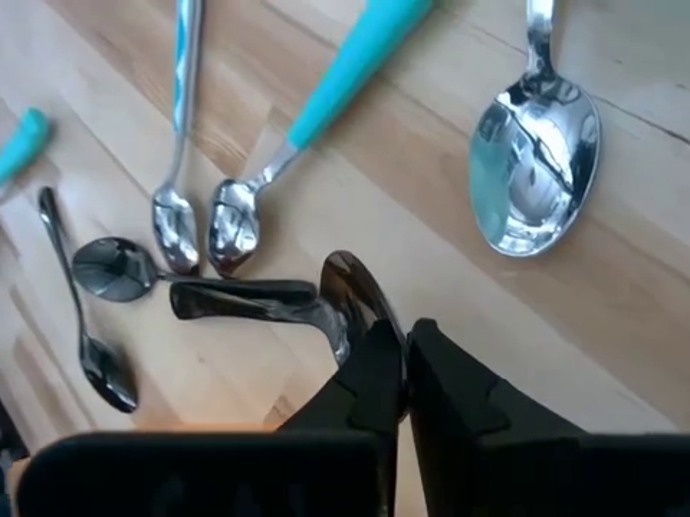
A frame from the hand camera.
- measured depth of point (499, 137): 14 centimetres
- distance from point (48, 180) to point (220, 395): 21 centimetres
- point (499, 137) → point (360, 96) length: 6 centimetres
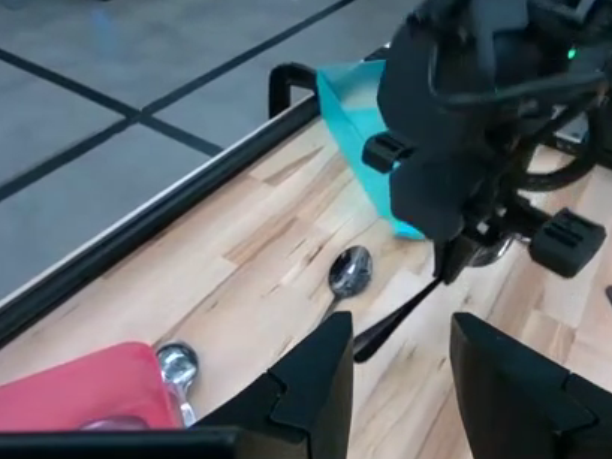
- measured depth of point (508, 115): 23 centimetres
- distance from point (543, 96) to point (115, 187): 182 centimetres
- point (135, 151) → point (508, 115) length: 196 centimetres
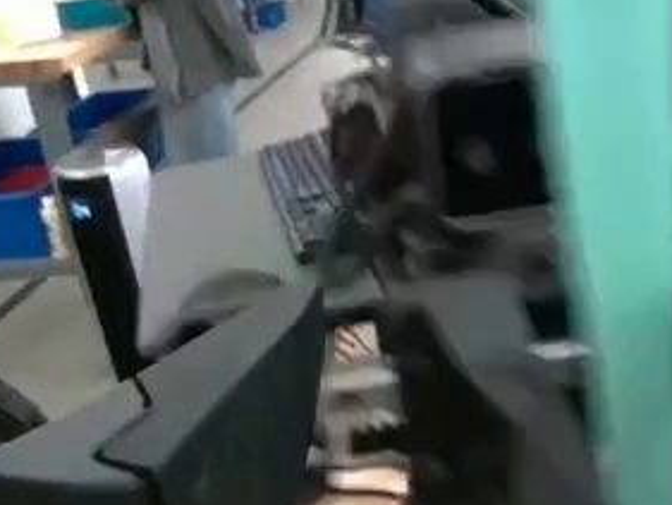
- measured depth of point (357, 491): 74 centimetres
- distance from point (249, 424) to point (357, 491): 69 centimetres
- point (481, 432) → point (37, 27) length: 241 centimetres
